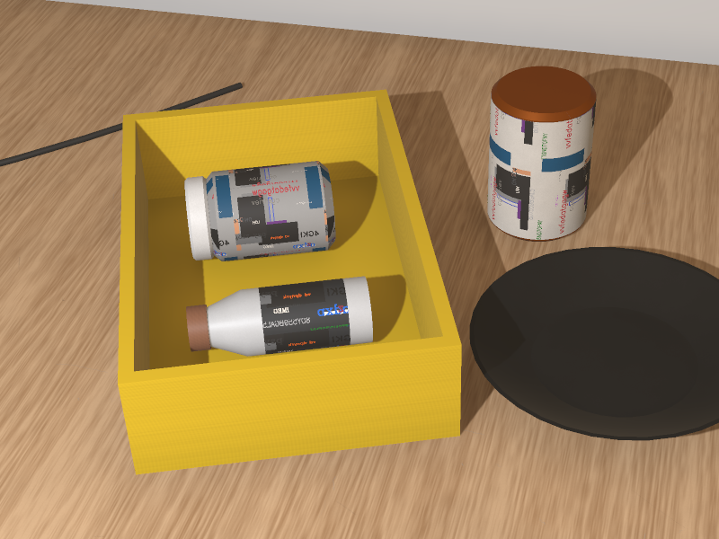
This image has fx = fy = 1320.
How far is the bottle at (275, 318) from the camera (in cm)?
85.8
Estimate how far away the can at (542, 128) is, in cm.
95.8
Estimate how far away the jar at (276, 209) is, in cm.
92.2
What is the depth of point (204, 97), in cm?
114.6
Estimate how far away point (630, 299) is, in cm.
90.6
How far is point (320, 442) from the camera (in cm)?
80.5
